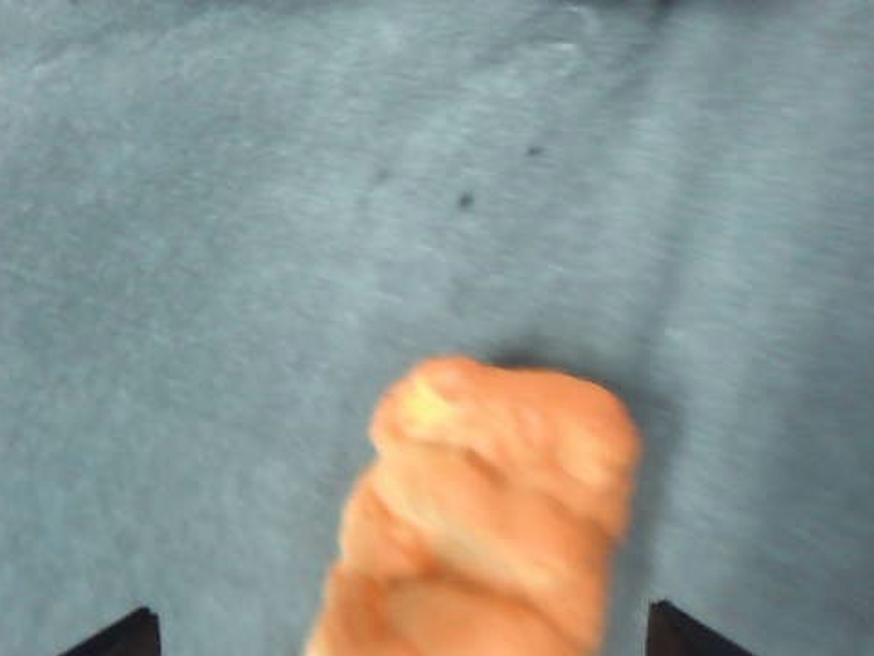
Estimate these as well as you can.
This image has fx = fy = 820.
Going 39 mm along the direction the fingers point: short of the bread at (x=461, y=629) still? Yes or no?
no
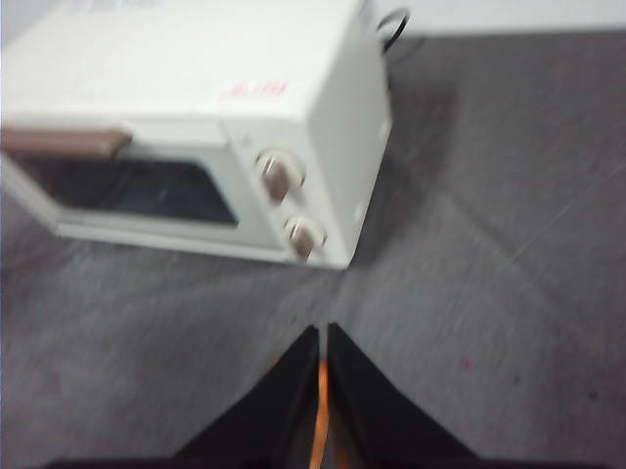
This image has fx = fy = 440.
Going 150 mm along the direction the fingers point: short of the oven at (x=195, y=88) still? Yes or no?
yes
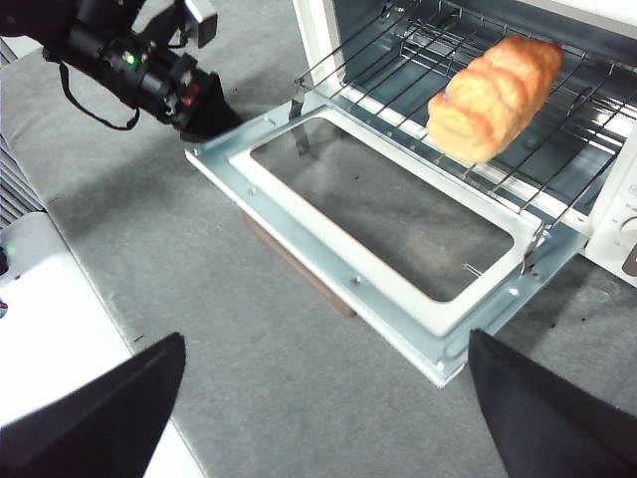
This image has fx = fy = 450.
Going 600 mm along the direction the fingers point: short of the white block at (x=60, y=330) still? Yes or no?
no
